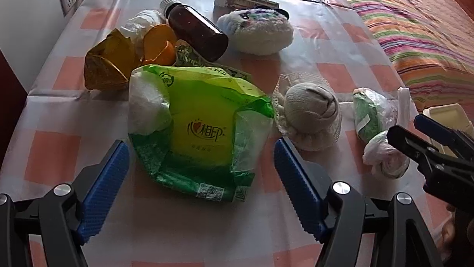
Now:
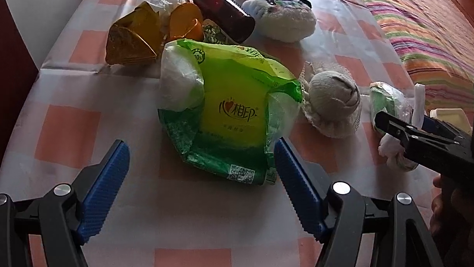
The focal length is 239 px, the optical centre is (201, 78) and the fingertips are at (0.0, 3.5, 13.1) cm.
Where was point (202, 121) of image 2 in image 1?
[172, 142]
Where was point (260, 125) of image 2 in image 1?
[228, 144]
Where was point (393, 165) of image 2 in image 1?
[378, 174]
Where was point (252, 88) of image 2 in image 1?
[221, 106]
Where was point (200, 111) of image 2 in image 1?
[170, 133]
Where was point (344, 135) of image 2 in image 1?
[323, 146]
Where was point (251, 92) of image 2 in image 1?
[220, 111]
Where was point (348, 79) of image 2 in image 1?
[325, 90]
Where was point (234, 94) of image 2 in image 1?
[202, 115]
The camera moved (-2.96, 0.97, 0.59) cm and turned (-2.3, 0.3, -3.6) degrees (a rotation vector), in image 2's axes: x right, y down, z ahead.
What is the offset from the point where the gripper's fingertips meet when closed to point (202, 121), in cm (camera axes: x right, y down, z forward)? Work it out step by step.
Same point in image 1: (172, 142)
Lens distortion: small
Corrected for the turn = (172, 142) rotated by (2.3, -0.3, 3.6) degrees = (167, 130)
Shift in x = 167 − 202 = -35 px
Pixels from centre = 167 − 201 = -34 px
Depth = (focal length × move right − pixels from centre × move ahead) ÷ shift = (239 × (-2.96) − (-34) × 0.59) ÷ (-35) = (-707.44 − (-20.06)) ÷ (-35) = -687.38 ÷ (-35) = 19.6 cm
Right of the camera = (x − centre x) × depth ÷ focal length = (202 − 201) × 19.6 ÷ 239 = 0.1 cm
Down from the camera = (y − centre y) × depth ÷ focal length = (121 − 78) × 19.6 ÷ 239 = 3.5 cm
Offset = (right, down, depth) − fingertips = (0.1, 3.5, 19.6) − (0.0, 3.5, 13.1) = (0.1, 0.0, 6.5) cm
If I closed now, would that point be between the fingertips? no
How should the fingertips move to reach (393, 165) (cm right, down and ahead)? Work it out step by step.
Same point in image 1: (378, 174)
Lens distortion: too large to triangulate
Depth by eye ≈ 17.8 cm
Right of the camera ≈ 20.2 cm
Down from the camera ≈ 9.2 cm
Offset = (right, down, depth) − fingertips = (20.2, 9.2, 17.8) − (0.0, 3.5, 13.1) = (20.2, 5.7, 4.7) cm
If I closed now, would that point be between the fingertips? no
